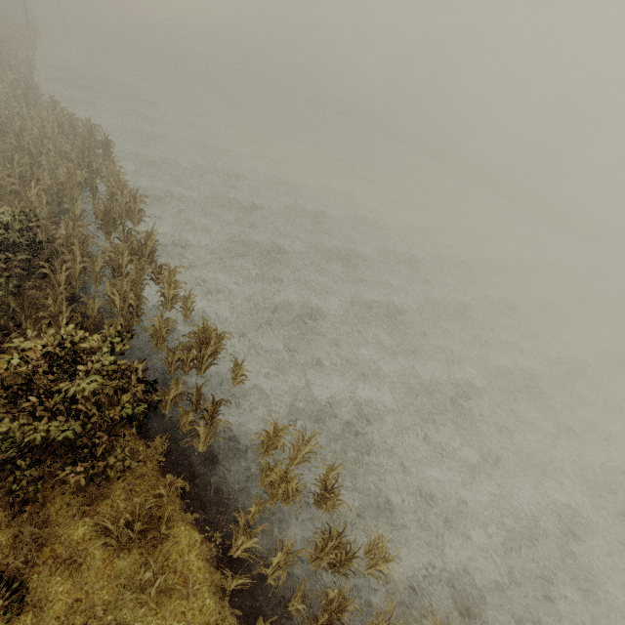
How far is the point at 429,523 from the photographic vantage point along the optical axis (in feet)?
28.6

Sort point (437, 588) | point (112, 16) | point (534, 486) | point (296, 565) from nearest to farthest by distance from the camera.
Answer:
1. point (296, 565)
2. point (437, 588)
3. point (534, 486)
4. point (112, 16)

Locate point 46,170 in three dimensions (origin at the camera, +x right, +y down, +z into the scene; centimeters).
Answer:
(-1217, -650, 1429)

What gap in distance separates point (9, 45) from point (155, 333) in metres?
33.5

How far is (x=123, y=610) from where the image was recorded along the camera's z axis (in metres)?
5.73

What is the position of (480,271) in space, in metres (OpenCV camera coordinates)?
(12.86, -3.09, 23.86)

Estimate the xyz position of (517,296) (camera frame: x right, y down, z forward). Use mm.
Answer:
(14741, -1161, 22516)

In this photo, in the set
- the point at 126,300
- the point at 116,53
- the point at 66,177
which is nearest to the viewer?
the point at 126,300

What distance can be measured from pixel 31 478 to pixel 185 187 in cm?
1779

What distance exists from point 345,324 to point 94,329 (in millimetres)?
9345

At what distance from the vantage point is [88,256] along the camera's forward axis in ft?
40.3

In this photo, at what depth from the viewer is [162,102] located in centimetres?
3216

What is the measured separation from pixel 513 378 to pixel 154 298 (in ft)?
53.6

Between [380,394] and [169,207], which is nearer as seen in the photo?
[380,394]

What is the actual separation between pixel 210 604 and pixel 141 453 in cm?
343

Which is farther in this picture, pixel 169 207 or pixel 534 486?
pixel 169 207

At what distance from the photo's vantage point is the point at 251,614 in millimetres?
6211

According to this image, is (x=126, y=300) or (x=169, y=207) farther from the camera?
(x=169, y=207)

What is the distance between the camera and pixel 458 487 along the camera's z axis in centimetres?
983
